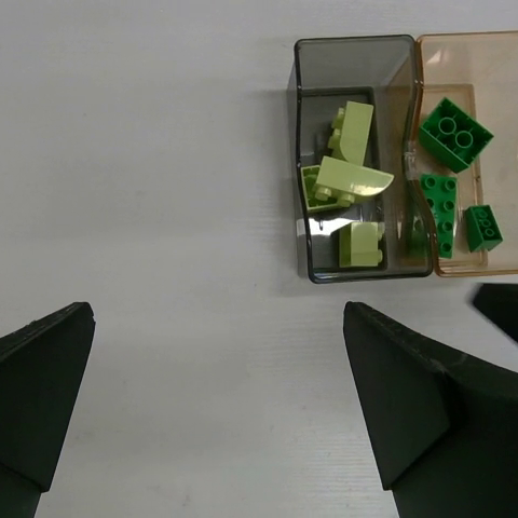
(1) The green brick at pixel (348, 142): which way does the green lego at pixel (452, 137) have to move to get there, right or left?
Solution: left
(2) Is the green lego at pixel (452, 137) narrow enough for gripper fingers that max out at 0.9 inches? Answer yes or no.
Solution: no
